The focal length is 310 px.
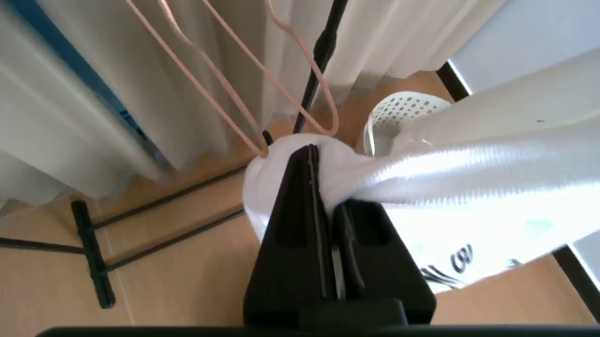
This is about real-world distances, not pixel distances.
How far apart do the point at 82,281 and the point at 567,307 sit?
1.869 meters

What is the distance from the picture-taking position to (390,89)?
151.7 cm

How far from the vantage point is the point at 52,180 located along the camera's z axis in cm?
98.5

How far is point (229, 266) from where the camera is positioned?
115.1 cm

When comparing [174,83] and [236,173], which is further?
[236,173]

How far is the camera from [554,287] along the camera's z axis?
4.128ft

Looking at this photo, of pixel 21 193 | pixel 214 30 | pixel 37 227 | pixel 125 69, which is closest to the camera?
pixel 125 69

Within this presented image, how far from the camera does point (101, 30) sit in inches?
20.98

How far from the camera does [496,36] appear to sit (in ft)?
4.069

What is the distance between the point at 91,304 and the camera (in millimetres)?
1045

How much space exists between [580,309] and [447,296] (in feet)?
1.870

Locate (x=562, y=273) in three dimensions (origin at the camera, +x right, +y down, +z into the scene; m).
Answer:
(1.123, 0.452, 1.283)

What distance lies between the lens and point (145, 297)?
1.076m

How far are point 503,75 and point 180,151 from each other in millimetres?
1344

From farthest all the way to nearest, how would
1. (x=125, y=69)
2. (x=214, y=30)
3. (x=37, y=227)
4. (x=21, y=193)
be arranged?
(x=37, y=227), (x=21, y=193), (x=214, y=30), (x=125, y=69)

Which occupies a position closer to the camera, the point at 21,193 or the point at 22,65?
the point at 22,65

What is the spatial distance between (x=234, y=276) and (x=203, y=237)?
0.625 feet

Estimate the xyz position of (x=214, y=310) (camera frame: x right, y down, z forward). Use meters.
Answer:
(-0.296, 0.512, 1.092)

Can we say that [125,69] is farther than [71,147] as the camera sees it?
No

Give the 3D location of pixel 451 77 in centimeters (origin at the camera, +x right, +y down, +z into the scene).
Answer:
(76.4, -44.9, 151.2)

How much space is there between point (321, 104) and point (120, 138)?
0.833 metres

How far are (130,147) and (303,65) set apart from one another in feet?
1.942

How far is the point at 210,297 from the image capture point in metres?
1.106
